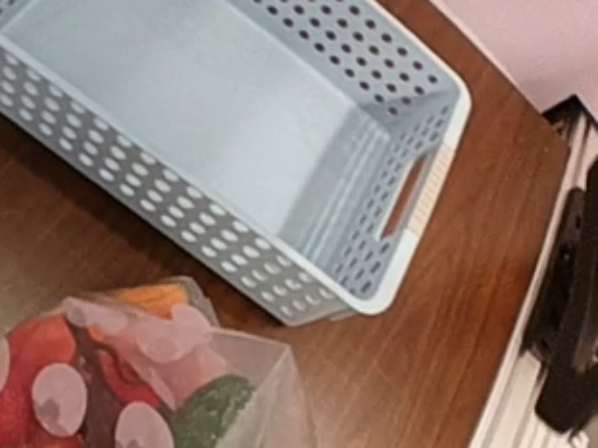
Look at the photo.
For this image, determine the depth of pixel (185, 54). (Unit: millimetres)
439

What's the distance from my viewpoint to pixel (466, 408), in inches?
18

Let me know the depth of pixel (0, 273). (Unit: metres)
0.33

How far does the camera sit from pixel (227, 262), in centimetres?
37

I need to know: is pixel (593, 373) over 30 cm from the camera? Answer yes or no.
No

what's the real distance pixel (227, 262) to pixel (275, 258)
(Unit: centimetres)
4

